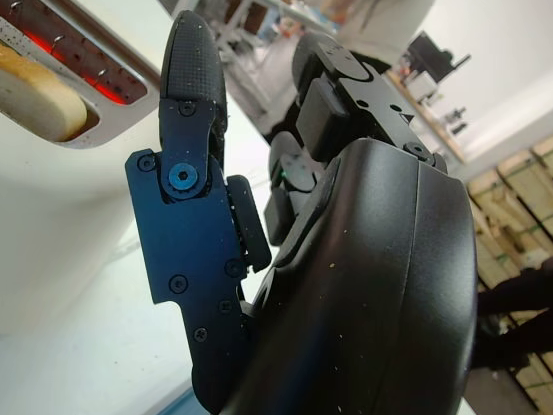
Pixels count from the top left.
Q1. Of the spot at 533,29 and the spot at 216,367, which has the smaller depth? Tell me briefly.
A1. The spot at 216,367 is in front.

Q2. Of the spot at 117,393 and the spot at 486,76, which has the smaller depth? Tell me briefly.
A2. The spot at 117,393 is in front.

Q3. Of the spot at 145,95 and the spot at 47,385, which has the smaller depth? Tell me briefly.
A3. The spot at 145,95 is in front.

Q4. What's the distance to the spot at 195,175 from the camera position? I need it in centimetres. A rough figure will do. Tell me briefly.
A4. About 7 cm.

